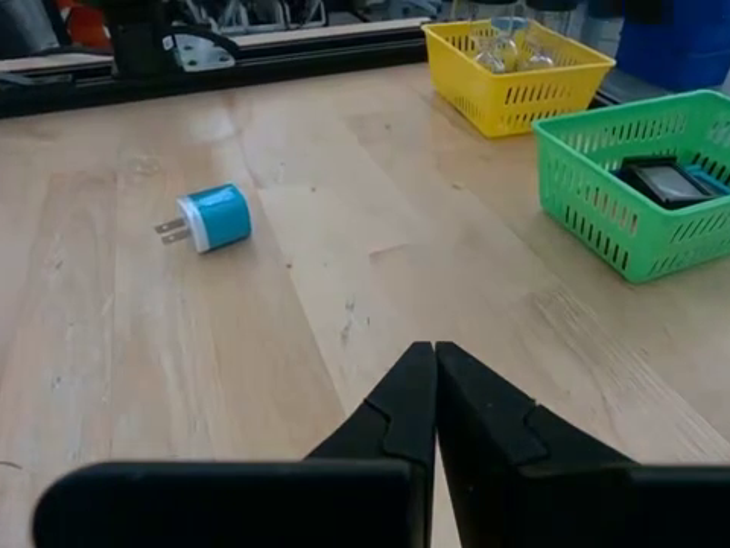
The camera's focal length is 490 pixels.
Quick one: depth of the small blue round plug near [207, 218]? About 28.6 cm
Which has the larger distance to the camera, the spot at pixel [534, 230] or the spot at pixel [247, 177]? The spot at pixel [247, 177]
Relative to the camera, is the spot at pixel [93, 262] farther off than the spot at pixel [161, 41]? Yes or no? No
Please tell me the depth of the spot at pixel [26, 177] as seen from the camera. About 37.7 cm
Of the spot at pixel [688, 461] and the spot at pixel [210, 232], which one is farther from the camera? The spot at pixel [210, 232]
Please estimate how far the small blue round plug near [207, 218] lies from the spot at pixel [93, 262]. About 7.5 cm
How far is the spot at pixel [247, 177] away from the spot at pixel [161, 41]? About 21.1 cm
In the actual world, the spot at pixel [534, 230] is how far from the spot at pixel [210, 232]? About 19.7 cm
